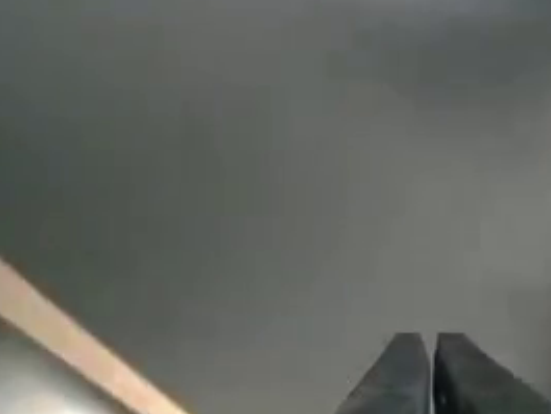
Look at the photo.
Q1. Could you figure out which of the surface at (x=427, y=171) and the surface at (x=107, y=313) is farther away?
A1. the surface at (x=107, y=313)

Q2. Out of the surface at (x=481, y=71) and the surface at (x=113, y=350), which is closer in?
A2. the surface at (x=481, y=71)

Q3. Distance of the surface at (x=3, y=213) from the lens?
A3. 0.280m

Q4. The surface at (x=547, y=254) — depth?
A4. 0.198m

